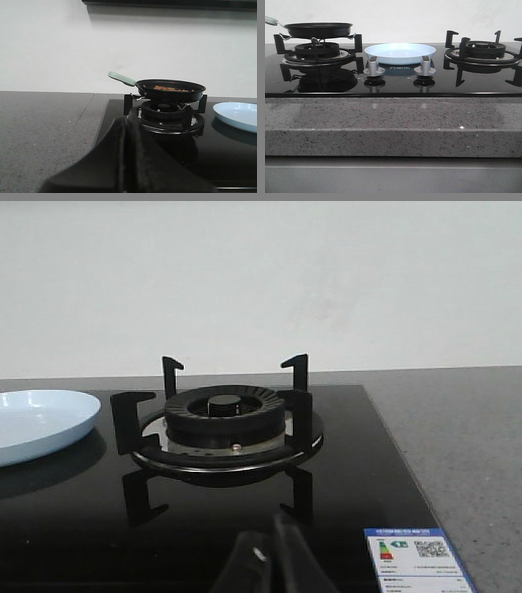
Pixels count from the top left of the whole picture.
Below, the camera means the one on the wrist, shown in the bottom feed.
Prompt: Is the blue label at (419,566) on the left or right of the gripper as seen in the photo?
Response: right

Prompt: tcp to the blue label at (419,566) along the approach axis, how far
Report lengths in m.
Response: 0.125

